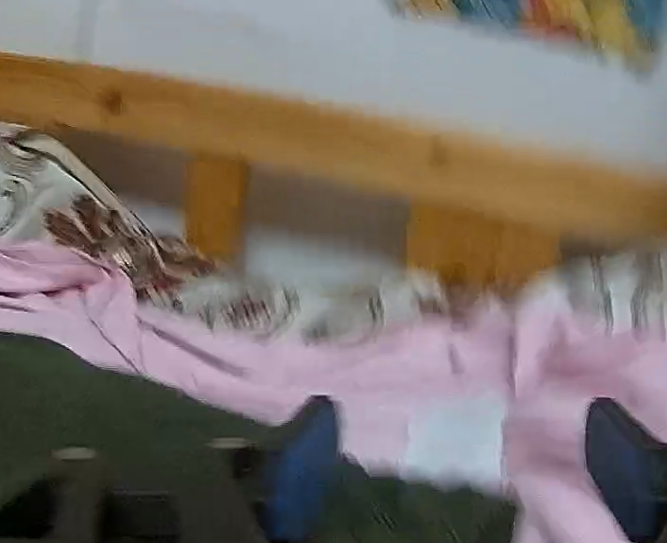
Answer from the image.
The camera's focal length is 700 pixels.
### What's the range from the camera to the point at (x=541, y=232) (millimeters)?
approximately 534 millimeters

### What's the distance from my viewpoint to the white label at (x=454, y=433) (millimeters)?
approximately 351 millimeters

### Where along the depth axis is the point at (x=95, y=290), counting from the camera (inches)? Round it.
approximately 19 inches

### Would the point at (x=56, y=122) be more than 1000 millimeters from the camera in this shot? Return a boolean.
false

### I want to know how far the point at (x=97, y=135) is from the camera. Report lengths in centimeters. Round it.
approximately 63 centimeters

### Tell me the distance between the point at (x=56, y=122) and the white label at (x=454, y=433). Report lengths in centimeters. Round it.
approximately 47 centimeters

